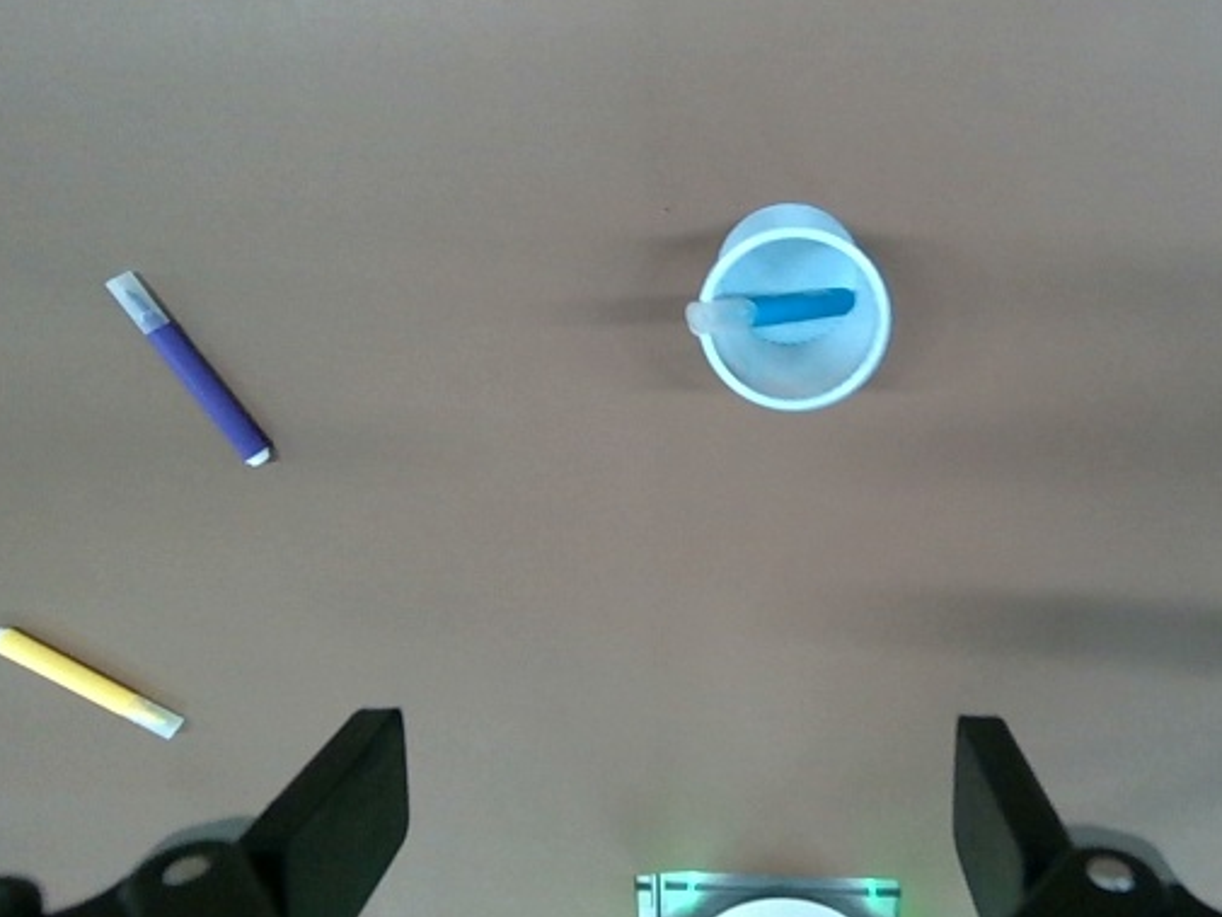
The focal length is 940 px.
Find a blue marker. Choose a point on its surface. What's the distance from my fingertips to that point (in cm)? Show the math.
Where the fingertips would meet: at (689, 739), depth ~ 16.4 cm
Blue marker: at (129, 291), depth ~ 54.0 cm
Forward = object depth - fingertip depth = 54.0 - 16.4 = 37.6 cm
Right of the fingertips ~ -35.1 cm
Down from the fingertips ~ -12.2 cm
Distance = sqrt(forward**2 + right**2 + down**2) = sqrt(37.6**2 + (-35.1)**2 + (-12.2)**2) = 52.9 cm
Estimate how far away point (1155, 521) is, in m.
0.58
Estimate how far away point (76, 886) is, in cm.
70.6
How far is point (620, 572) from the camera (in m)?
0.60
